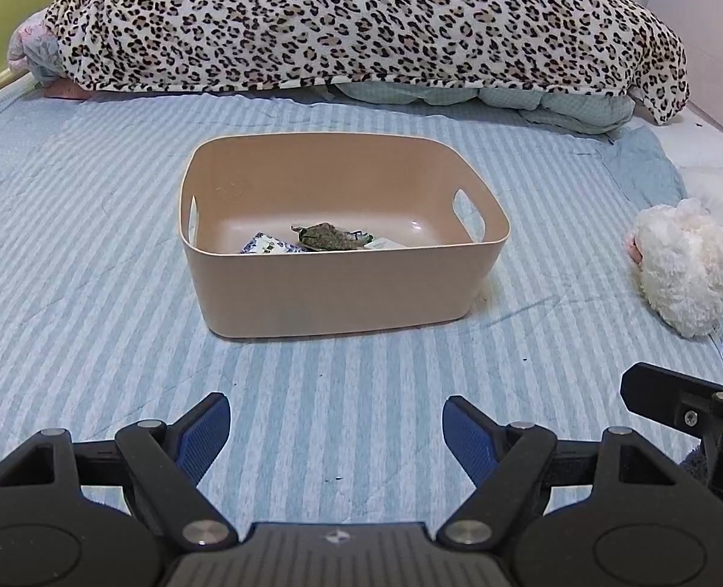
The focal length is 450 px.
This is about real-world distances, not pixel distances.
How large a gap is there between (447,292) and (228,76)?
654mm

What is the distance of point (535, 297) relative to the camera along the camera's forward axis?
19.08 inches

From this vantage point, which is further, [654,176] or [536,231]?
[654,176]

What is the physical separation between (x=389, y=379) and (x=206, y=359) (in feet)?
0.54

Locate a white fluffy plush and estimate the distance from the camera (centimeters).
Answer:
(688, 266), 42.9 centimeters

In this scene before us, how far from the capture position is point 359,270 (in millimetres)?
354

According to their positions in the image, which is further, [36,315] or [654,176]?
[654,176]

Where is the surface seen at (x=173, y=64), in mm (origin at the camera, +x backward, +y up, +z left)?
(-751, 459, 370)

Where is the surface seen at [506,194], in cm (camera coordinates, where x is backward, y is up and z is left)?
(-64.5, 15.0, -22.1)

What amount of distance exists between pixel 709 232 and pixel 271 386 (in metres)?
0.54

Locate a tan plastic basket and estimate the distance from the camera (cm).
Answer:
(337,295), 37.3 cm

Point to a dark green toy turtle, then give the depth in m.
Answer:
(327, 237), 0.484 m

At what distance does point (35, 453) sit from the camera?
2.89 inches

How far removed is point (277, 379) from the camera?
0.38m

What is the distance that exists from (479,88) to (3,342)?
952 millimetres

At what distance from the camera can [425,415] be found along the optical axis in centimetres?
36.7

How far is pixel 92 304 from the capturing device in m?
0.41

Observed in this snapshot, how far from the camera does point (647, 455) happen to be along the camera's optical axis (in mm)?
78

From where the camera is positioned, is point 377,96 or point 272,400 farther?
point 377,96

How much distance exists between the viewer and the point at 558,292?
1.628 ft
